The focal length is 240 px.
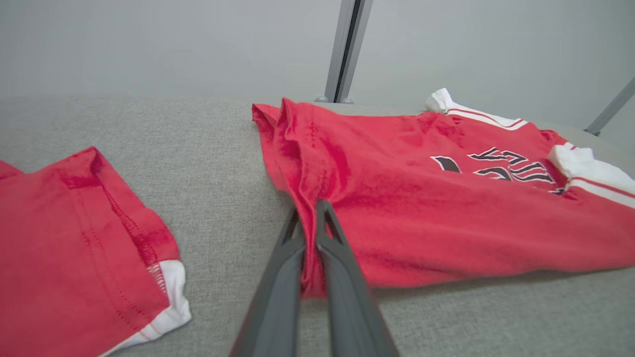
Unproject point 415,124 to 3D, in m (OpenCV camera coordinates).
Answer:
(0.112, -0.073, 0.278)

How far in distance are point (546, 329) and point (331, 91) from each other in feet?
2.028

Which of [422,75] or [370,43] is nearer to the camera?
[370,43]

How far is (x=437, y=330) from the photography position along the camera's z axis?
0.125 meters

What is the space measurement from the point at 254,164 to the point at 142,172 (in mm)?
81

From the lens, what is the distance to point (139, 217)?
0.451 feet

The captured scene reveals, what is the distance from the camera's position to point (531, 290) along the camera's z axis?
0.150 m

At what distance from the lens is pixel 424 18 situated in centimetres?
55.4

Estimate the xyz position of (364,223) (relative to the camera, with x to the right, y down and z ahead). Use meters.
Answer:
(0.027, 0.021, 0.142)

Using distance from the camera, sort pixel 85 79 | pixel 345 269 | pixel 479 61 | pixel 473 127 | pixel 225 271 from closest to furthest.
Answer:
pixel 345 269
pixel 225 271
pixel 473 127
pixel 85 79
pixel 479 61

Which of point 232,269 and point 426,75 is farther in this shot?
point 426,75

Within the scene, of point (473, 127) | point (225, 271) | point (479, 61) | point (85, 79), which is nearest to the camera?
point (225, 271)

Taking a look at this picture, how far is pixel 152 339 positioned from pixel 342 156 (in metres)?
0.133

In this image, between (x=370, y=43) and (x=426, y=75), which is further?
(x=426, y=75)

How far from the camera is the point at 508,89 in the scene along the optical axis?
71.2 centimetres

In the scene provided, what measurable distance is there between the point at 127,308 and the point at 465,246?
17.3 centimetres

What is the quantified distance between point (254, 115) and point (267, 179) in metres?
0.091

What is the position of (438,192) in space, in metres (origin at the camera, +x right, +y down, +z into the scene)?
(0.078, 0.003, 0.157)

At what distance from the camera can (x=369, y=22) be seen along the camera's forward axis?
54.6cm

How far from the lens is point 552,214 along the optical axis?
0.167 metres

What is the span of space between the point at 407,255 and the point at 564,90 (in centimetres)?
101.9

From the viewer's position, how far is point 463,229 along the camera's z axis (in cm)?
14.9

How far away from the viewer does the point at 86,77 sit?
20.26 inches
